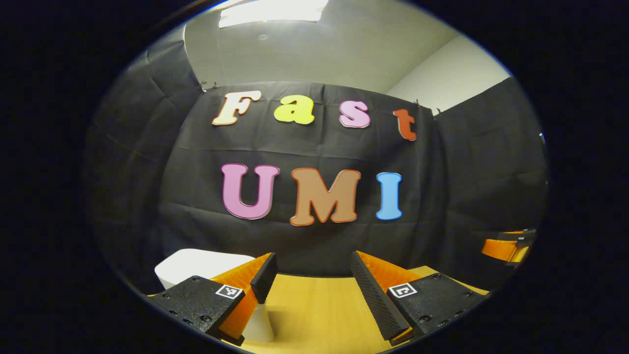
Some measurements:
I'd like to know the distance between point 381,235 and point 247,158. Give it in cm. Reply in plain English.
~77.3 cm
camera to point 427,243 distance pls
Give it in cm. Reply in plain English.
62.4 cm.
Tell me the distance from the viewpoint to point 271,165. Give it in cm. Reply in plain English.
Estimated at 71.0 cm.
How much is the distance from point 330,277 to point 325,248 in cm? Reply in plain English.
Just about 18.6 cm.
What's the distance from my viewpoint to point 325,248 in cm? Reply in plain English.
Its depth is about 65.1 cm.
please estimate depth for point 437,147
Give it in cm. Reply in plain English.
I'd say 72.9 cm.
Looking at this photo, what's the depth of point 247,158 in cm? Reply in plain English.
Point 247,158 sits about 70.9 cm away.
